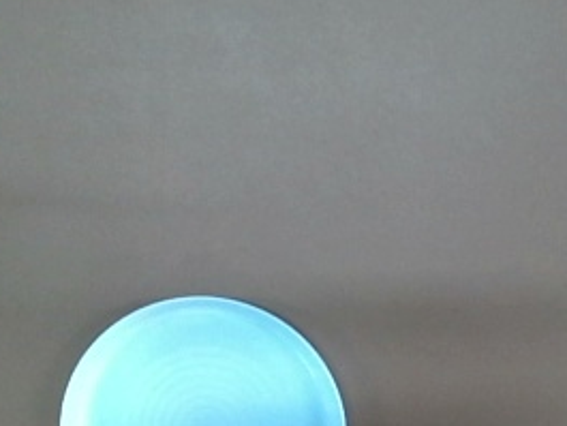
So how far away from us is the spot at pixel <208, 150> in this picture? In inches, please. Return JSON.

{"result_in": 21.0}

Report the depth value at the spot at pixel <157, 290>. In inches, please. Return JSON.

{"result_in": 21.2}

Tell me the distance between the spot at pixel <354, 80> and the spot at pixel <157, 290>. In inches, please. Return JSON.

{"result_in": 7.2}

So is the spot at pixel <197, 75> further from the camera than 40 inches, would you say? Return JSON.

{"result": false}

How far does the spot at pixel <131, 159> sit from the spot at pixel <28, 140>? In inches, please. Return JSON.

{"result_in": 2.6}

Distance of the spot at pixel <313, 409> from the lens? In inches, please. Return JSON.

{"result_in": 21.0}

